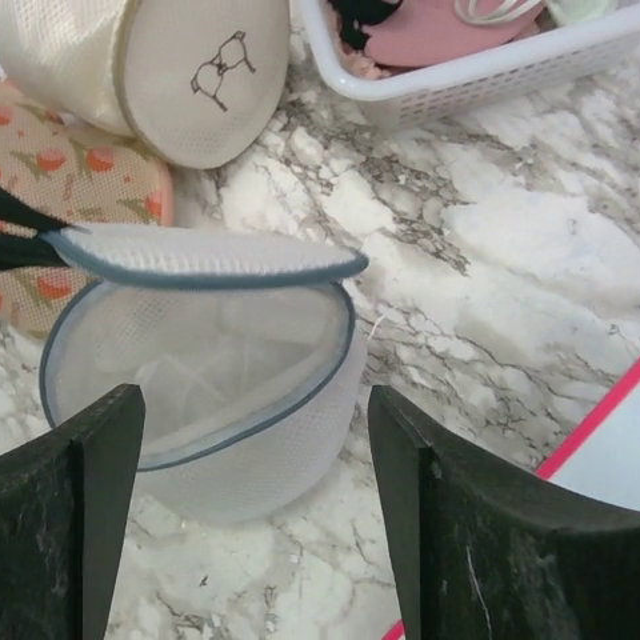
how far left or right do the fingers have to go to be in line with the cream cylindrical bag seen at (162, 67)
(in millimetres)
70 mm to the left, more or less.

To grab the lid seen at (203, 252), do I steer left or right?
For the lid seen at (203, 252), it's left.

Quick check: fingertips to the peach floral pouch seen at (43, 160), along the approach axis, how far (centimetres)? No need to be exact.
33 cm more.

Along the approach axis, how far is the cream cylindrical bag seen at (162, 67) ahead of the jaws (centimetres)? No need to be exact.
Looks like 31 cm.

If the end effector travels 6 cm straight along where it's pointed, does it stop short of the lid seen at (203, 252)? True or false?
True

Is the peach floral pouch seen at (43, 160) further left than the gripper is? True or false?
True

